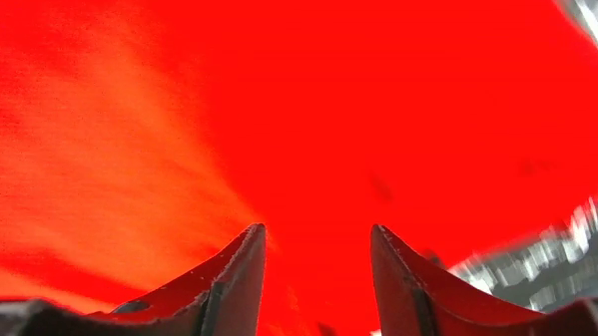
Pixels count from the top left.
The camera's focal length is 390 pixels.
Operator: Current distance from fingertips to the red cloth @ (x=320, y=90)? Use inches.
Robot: 2.4 inches.
